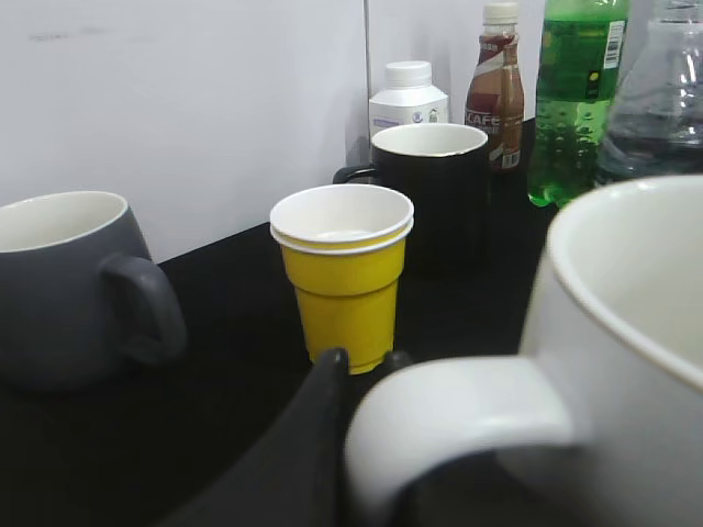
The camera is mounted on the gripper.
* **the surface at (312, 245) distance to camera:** 252 millimetres.
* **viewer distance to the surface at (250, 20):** 418 millimetres.
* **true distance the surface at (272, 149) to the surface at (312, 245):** 231 millimetres.
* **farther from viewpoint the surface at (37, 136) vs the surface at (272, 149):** The surface at (272, 149).
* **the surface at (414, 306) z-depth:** 340 millimetres.
